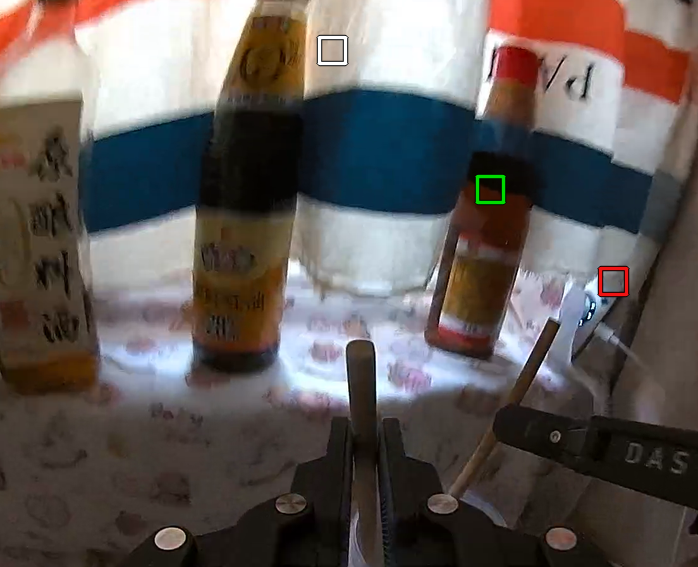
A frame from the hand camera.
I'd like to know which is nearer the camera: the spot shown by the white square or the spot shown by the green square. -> spot shown by the white square
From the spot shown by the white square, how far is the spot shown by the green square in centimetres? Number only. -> 15.5
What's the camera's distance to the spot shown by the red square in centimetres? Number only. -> 31.7
